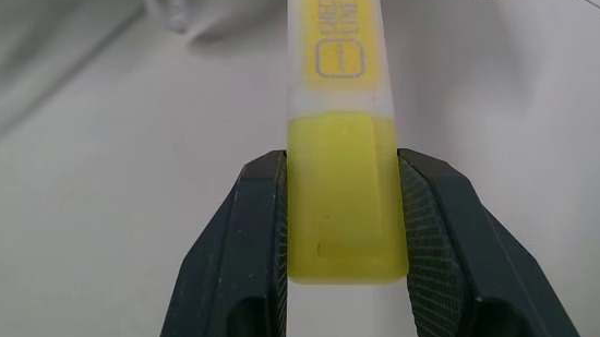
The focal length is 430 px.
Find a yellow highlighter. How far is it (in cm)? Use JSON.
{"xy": [343, 185], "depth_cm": 9.0}
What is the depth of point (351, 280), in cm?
8.3
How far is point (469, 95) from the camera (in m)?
0.193
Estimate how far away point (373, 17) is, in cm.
11.6
